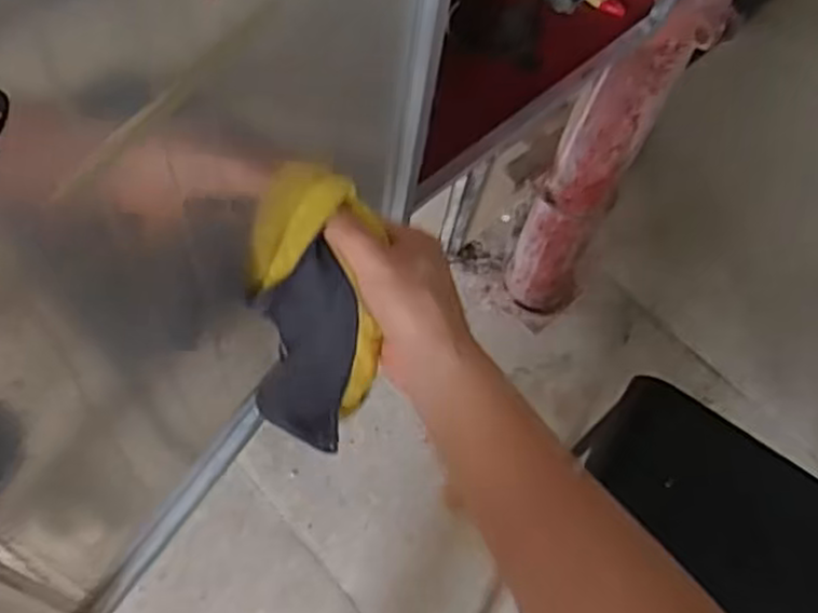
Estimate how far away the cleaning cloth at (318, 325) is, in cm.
47.1
